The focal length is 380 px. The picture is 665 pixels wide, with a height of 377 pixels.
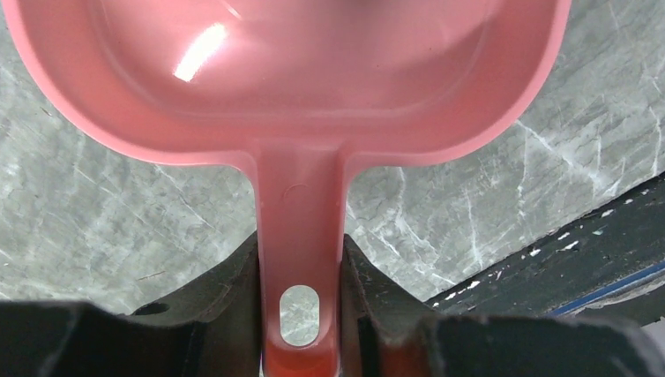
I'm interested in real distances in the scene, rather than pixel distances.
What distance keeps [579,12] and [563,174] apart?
0.238ft

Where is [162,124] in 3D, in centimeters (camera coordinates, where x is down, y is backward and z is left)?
(-2.0, -11.8, 5.3)

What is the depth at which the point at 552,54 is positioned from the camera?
103 millimetres

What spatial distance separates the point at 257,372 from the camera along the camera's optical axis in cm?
11.5

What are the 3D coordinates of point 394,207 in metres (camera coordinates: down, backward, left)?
(0.009, -0.184, -0.030)

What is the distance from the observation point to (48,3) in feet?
0.331

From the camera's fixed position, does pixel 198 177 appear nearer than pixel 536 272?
Yes

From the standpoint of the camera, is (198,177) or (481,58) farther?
(198,177)

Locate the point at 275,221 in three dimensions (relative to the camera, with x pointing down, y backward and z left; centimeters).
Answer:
(1.0, -11.1, 1.7)

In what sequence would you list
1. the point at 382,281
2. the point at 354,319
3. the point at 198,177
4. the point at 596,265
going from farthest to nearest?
the point at 596,265
the point at 198,177
the point at 382,281
the point at 354,319

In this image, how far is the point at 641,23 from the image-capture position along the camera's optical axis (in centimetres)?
14.0

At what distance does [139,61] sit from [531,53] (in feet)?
0.392

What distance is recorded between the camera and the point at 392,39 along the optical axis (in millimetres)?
130

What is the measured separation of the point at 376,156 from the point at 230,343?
0.062 m

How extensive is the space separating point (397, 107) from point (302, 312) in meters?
0.124

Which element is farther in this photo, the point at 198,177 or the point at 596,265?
the point at 596,265

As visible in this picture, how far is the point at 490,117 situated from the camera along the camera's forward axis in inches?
4.39

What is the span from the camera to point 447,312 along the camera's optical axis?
235 millimetres

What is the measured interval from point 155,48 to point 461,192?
0.141 metres

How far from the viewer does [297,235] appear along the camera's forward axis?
0.113 metres

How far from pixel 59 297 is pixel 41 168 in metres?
0.091

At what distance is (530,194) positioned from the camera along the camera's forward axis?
0.185 m

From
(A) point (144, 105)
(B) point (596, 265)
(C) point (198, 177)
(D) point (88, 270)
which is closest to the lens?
(A) point (144, 105)
